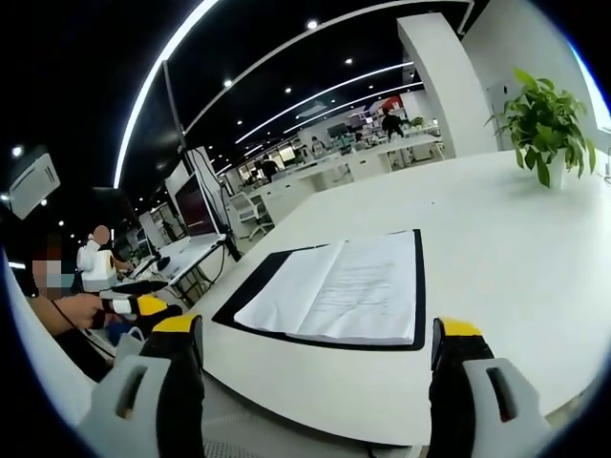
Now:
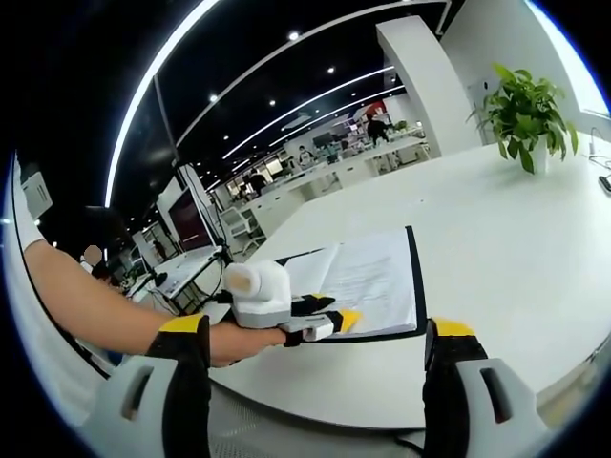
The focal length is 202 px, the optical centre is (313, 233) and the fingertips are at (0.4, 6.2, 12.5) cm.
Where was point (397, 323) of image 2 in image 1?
[394, 335]
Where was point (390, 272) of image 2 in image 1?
[393, 278]
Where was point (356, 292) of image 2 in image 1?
[356, 295]
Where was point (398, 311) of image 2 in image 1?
[397, 321]
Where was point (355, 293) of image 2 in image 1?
[355, 295]
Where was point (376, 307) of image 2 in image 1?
[375, 314]
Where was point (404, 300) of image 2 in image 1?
[404, 310]
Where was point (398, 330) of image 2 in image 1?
[395, 342]
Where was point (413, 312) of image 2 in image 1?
[412, 324]
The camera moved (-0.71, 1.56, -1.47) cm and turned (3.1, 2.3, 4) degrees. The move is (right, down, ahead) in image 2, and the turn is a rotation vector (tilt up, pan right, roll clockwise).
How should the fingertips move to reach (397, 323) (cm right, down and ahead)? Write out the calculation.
Same point in image 1: (394, 335)
Lens distortion: too large to triangulate
Estimated depth: about 24.0 cm
Right of the camera: about 11.5 cm
Down from the camera: about 12.3 cm
Offset = (right, down, depth) - fingertips = (11.5, 12.3, 24.0) - (0.4, 6.2, 12.5) = (11.1, 6.1, 11.5) cm
Between the fingers? no
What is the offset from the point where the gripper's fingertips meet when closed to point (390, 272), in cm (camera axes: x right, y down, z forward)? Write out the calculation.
Same point in image 1: (393, 278)
Lens distortion: small
Corrected for the turn = (393, 278) rotated by (-3.1, -2.3, -4) degrees = (388, 283)
Disparity in y = 283 - 272 = 11 px
Pixels from centre = 283 - 233 = 50 px
Depth = (focal length * move down - pixels from centre * move ahead) / disparity = (202 * 1.56 - 50 * (-1.47)) / 11 = (315.12 - (-73.5)) / 11 = 388.62 / 11 = 35.3 cm
Right of the camera: about 14.4 cm
Down from the camera: about 7.3 cm
Offset = (right, down, depth) - fingertips = (14.4, 7.3, 35.3) - (0.4, 6.2, 12.5) = (14.0, 1.1, 22.8) cm
Between the fingers? no
